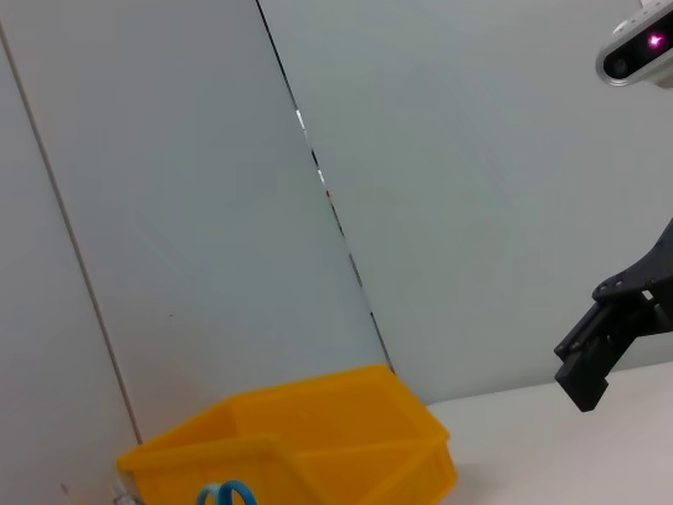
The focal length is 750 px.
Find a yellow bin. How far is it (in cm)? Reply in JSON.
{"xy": [348, 437], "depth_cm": 62.8}
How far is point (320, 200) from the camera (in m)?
0.954
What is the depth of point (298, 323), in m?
0.845
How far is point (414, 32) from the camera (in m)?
0.880
